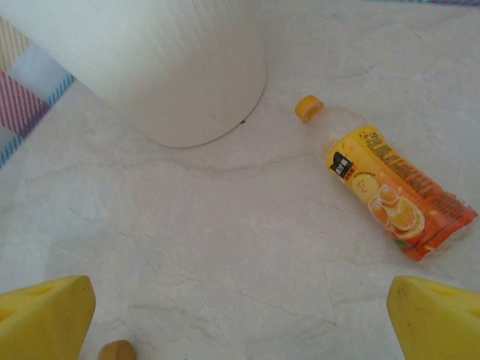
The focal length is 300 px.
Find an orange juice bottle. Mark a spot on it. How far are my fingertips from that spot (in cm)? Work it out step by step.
Where the fingertips would meet: at (241, 292), depth ≈ 9.3 cm
Orange juice bottle: at (422, 215), depth ≈ 23.6 cm
Forward = object depth - fingertip depth = 23.6 - 9.3 = 14.3 cm
Right of the fingertips ≈ 14.9 cm
Down from the fingertips ≈ -0.7 cm
Distance = sqrt(forward^2 + right^2 + down^2) = sqrt(14.3^2 + 14.9^2 + (-0.7)^2) = 20.7 cm
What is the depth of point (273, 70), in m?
0.437
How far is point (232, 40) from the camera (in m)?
0.318
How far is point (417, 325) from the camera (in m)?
0.079
